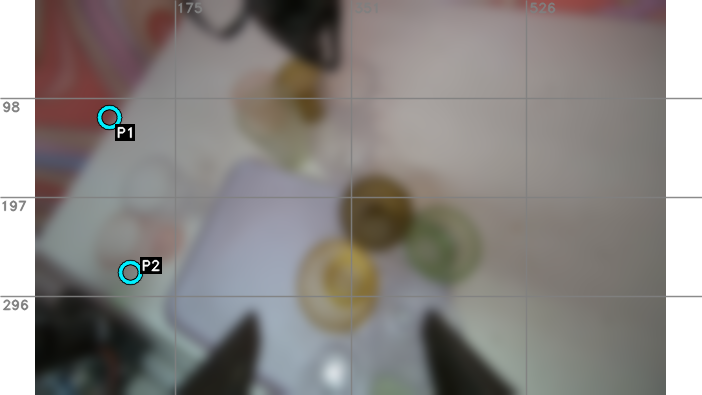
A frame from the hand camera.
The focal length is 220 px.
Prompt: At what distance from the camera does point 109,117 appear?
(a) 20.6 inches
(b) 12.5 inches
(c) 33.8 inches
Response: a

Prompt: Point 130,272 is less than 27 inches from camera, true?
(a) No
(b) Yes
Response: b

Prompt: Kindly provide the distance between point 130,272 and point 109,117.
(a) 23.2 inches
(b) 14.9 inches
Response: b

